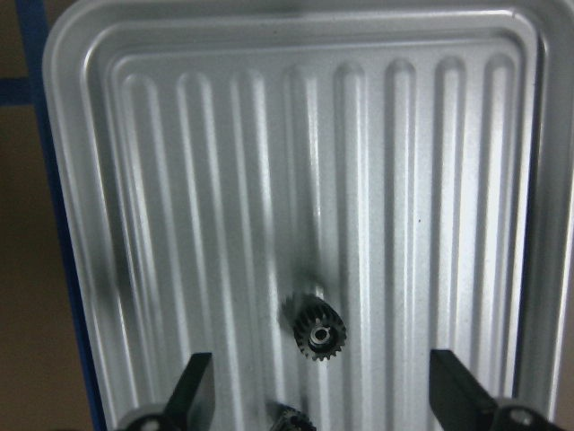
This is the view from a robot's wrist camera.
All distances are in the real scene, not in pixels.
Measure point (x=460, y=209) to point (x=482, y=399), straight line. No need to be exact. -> 0.09 m
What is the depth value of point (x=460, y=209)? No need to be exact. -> 0.18 m
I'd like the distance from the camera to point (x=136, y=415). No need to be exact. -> 0.18 m
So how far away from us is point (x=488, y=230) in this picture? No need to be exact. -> 0.18 m
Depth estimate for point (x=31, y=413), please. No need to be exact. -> 0.19 m
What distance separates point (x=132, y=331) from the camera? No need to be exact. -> 0.18 m
